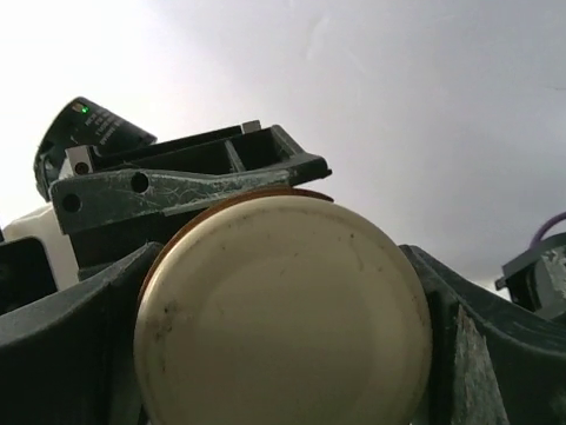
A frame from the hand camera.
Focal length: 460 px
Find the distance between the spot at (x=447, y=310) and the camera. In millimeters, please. 98 mm
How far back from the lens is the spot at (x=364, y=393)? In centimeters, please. 10.2 cm
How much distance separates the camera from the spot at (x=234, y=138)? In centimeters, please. 20.9 cm
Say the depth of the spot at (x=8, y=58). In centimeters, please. 65.0 cm
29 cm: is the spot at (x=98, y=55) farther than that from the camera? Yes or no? yes
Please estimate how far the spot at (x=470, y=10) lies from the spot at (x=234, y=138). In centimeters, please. 41.3 cm
